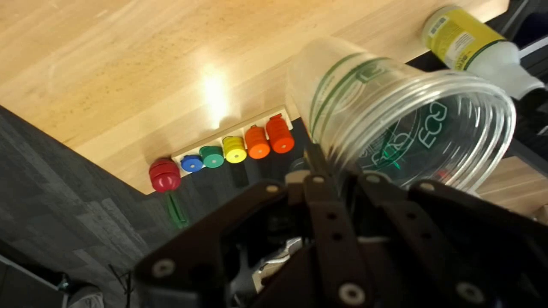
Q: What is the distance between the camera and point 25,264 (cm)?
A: 198.5 cm
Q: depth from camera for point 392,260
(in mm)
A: 86 mm
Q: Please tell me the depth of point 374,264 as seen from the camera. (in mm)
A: 85 mm
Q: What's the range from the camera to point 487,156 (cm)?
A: 17.1 cm
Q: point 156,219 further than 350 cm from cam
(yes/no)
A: No
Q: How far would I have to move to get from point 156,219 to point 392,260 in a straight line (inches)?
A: 81.7 in
